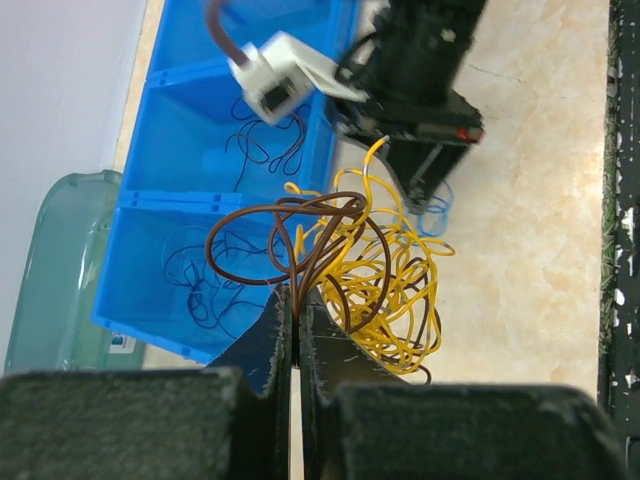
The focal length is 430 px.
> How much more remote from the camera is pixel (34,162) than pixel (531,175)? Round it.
~27 centimeters
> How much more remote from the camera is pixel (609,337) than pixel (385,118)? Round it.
~7 centimeters
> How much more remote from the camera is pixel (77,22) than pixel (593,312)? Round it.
~36 centimeters
